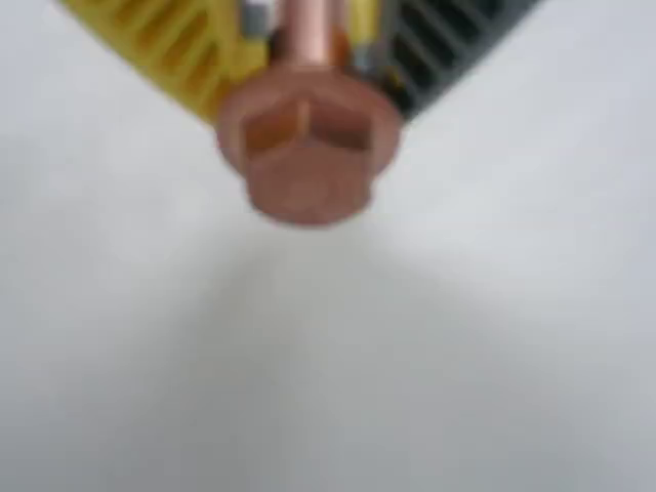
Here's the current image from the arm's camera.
What's the depth of the copper bolt in this frame? Reply in plain English.
Answer:
The camera is 2.6 in from the copper bolt.
